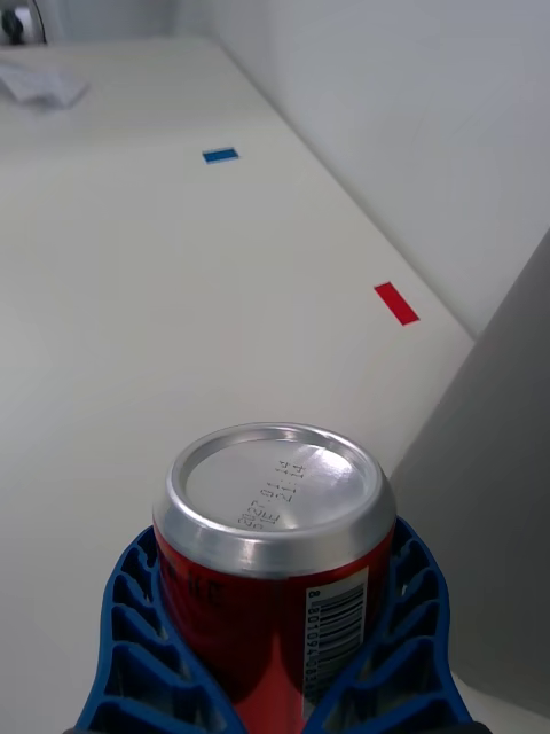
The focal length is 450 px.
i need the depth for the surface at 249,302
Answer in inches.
Estimated at 14.4 in.

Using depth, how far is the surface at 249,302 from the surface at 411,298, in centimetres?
Roughly 14.2 cm.

